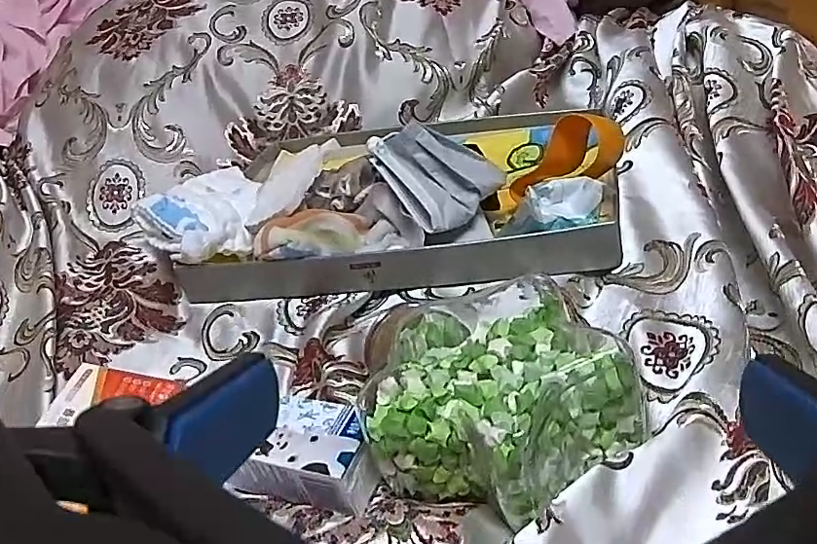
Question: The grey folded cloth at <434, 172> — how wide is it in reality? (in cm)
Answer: About 6.7 cm

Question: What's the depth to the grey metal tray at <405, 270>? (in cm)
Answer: About 51.7 cm

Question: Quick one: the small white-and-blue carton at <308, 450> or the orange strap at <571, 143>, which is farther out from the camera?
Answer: The orange strap

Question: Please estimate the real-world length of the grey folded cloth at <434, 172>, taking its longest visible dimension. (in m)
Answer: About 0.098 m

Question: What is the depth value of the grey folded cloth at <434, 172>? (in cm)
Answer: About 54.6 cm

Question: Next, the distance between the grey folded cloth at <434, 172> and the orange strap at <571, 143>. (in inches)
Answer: About 4.4 in

